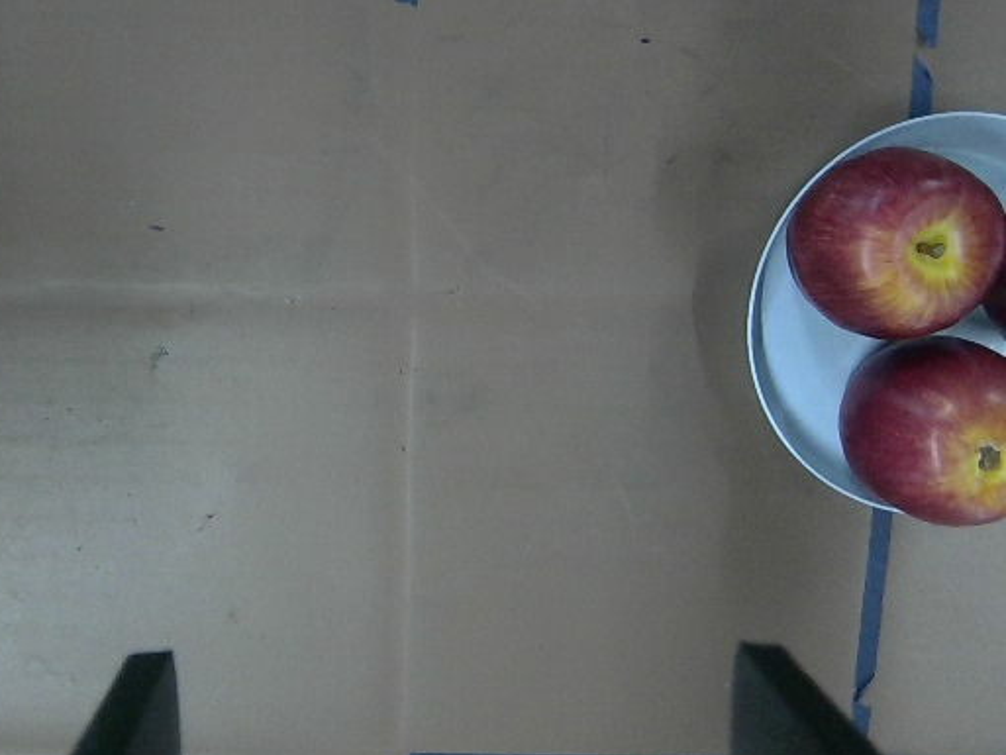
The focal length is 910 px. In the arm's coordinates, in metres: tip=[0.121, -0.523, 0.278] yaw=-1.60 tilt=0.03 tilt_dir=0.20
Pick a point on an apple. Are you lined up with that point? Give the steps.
Apple: pixel (899, 232)
Going straight down, the gripper lands at: (414, 416)
Gap right in the image ≈ 0.188 m
Gap up in the image ≈ 0.080 m
Image right, in the arm's axes = (cos(yaw), sin(yaw)) = (cos(-1.60), sin(-1.60)) = (-0.029, -1.000)
Image up, in the arm's axes = (-sin(yaw), cos(yaw)) = (1.000, -0.029)
Move = gap right × image right + gap up × image up = 0.188 × (-0.029, -1.000) + 0.080 × (1.000, -0.029) = (0.075, -0.190) m
Goal = tip + move = (0.121, -0.523) + (0.075, -0.190) = (0.196, -0.713) m
Length of the move = √(0.075² + (-0.190)²) = 0.204 m
Lined up (within 0.02 m)? 0.204 ≥ 0.02, so no
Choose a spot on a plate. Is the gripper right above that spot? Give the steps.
Plate: pixel (803, 359)
Going straight down, the gripper lands at: (414, 416)
Gap right in the image ≈ 0.179 m
Gap up in the image ≈ 0.024 m
Image right, in the arm's axes = (cos(yaw), sin(yaw)) = (cos(-1.60), sin(-1.60)) = (-0.029, -1.000)
Image up, in the arm's axes = (-sin(yaw), cos(yaw)) = (1.000, -0.029)
Move = gap right × image right + gap up × image up = 0.179 × (-0.029, -1.000) + 0.024 × (1.000, -0.029) = (0.019, -0.180) m
Goal = tip + move = (0.121, -0.523) + (0.019, -0.180) = (0.140, -0.703) m
Length of the move = √(0.019² + (-0.180)²) = 0.181 m
Lined up (within 0.02 m)? 0.181 ≥ 0.02, so no
